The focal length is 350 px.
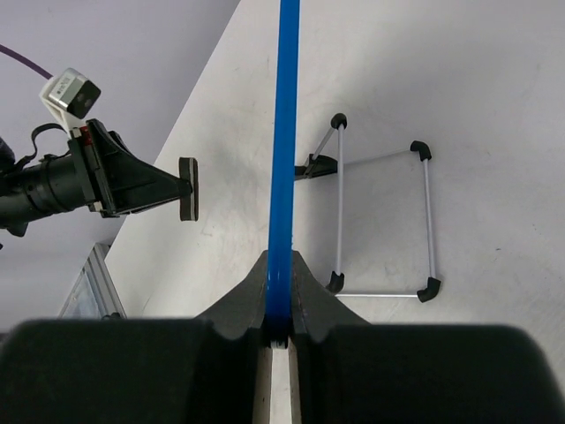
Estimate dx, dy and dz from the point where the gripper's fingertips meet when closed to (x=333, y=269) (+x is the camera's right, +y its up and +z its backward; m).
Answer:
(0.058, -0.043, -0.241)

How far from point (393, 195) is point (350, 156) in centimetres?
7.5

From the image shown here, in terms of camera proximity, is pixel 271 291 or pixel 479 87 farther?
pixel 479 87

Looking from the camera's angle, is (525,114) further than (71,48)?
No

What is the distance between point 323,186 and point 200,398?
1.306 ft

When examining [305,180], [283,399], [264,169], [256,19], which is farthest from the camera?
[256,19]

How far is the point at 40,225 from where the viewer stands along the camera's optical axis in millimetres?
703

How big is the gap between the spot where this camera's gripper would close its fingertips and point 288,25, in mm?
89

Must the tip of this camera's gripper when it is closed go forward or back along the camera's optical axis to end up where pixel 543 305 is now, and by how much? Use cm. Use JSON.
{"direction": "forward", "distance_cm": 11.9}

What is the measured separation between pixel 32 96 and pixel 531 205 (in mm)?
725

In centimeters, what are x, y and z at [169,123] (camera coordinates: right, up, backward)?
(-24.9, 20.3, -74.6)

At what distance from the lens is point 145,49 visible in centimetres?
64.1

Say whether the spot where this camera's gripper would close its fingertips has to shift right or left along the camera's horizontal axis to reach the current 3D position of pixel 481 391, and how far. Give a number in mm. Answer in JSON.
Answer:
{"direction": "right", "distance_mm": 18}

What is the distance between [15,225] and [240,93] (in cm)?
36.9

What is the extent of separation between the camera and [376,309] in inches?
13.77

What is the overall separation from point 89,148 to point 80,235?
498 mm

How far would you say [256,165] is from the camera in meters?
0.51

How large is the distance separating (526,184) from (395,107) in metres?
0.16

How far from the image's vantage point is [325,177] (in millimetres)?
427

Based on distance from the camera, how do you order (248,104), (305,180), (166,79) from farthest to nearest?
(166,79), (248,104), (305,180)

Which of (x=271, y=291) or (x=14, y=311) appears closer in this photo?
(x=271, y=291)

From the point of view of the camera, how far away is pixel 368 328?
0.108 ft

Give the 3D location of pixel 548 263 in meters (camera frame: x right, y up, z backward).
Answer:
(0.211, -0.037, -0.272)

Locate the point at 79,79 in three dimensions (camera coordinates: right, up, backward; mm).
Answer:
(-213, 143, -357)

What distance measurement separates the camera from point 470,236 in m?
0.31

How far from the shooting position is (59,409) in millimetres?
29

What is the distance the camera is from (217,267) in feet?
1.69
